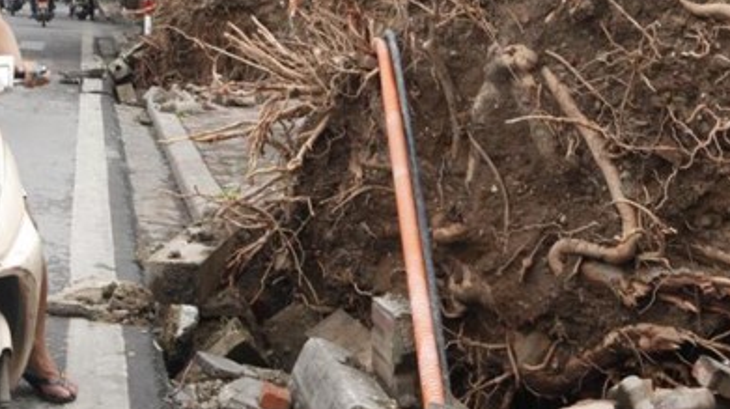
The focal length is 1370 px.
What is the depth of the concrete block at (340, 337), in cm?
526.2
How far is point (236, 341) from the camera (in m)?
5.246
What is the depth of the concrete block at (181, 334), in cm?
521.5
